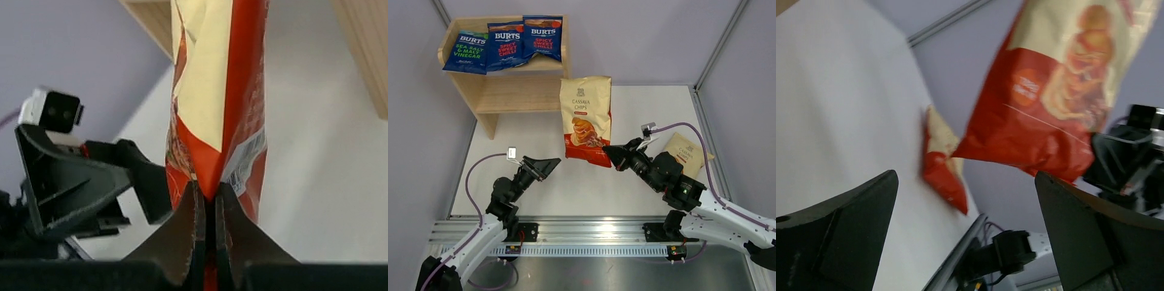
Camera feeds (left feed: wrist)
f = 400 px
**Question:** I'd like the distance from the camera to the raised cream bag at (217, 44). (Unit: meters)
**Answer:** approximately 0.110 m

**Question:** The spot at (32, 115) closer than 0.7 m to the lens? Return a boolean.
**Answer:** true

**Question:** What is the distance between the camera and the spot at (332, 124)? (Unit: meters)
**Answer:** approximately 0.521 m

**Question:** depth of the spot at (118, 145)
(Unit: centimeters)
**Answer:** approximately 43.1 cm

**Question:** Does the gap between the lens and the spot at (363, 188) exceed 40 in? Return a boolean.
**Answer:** false

